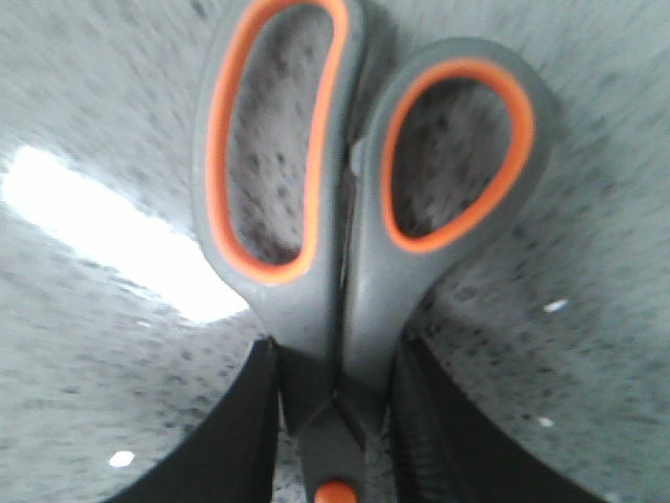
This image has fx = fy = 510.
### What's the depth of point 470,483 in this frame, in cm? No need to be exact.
6

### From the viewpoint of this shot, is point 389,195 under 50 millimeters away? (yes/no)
no

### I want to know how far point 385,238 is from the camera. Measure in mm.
114

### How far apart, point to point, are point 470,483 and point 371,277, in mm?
57

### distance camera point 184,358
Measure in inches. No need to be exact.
5

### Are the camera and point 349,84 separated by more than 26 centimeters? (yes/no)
no

